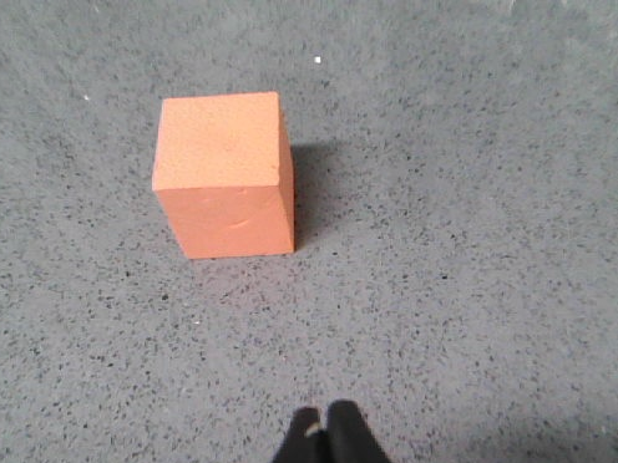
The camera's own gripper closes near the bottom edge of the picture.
**Question:** Please give the three-axis offset from the jaws to the orange cube at column 223, row 177. Answer in inches.
**Answer:** left by 2.0, up by 0.7, forward by 7.3

